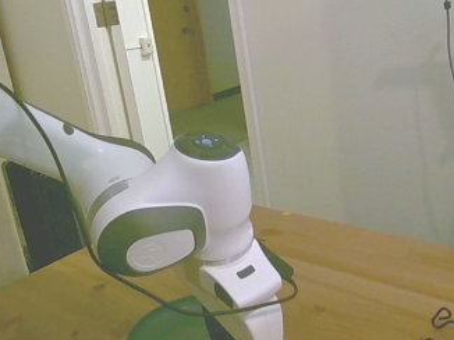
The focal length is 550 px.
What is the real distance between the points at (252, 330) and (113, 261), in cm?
17.5
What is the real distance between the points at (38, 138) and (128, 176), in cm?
9.9
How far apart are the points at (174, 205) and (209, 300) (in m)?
0.196
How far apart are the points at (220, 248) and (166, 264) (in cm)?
6.9
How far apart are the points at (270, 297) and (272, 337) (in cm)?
5.0
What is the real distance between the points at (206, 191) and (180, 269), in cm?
22.1
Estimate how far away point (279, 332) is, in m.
0.629
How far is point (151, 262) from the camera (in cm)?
55.2
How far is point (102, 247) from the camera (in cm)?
53.9
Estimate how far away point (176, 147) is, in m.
0.573
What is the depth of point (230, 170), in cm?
56.9
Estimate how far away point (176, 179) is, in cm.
55.5
